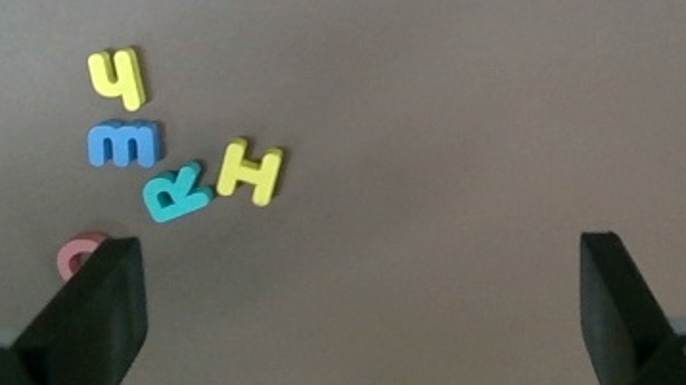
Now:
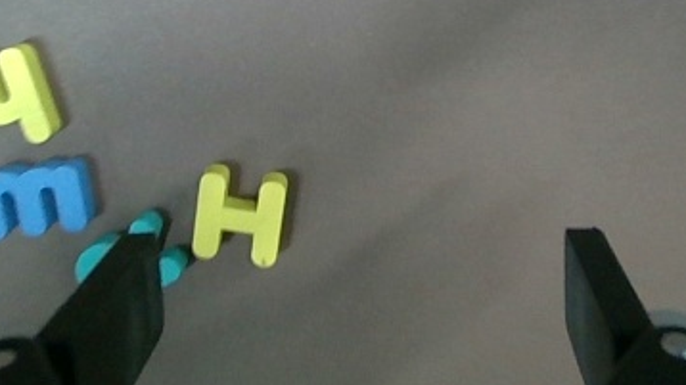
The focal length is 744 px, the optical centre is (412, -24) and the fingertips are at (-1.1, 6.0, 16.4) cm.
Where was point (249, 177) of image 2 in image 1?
[258, 148]
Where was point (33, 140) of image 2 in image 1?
[128, 109]
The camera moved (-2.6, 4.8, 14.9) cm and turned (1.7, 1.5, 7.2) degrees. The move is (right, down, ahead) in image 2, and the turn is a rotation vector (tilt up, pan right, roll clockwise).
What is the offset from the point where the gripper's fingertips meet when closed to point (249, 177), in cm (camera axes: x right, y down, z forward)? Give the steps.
Same point in image 1: (258, 148)
Lens distortion: small, but there's too little parallax to triangulate reliably
Estimated depth ≈ 25.9 cm
Right of the camera = (x - centre x) · depth / focal length = (249 - 412) · 25.9 / 744 = -5.7 cm
Down from the camera = (y - centre y) · depth / focal length = (177 - (-24)) · 25.9 / 744 = 7.0 cm
From the fingertips = (right, down, depth) - fingertips = (-5.7, 7.0, 25.9) - (-1.1, 6.0, 16.4) = (-4.6, 1.0, 9.5) cm
Would closing now pinch that exact spot? no
